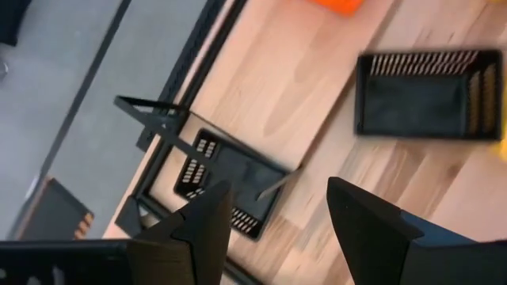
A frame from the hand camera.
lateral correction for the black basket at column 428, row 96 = Right
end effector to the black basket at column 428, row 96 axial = 10.2 inches
